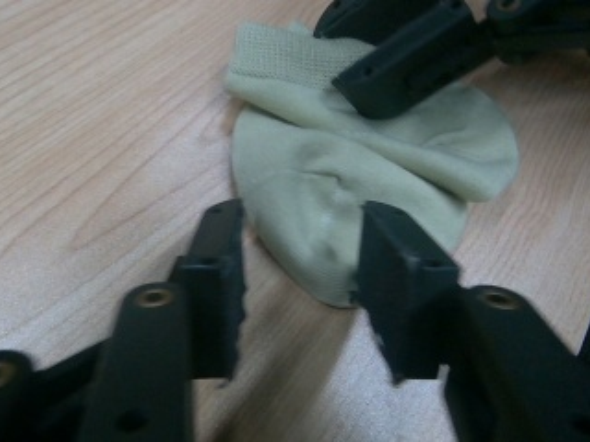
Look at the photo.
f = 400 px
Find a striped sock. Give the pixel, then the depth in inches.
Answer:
No striped sock in this image.
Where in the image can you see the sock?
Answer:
(354, 174)
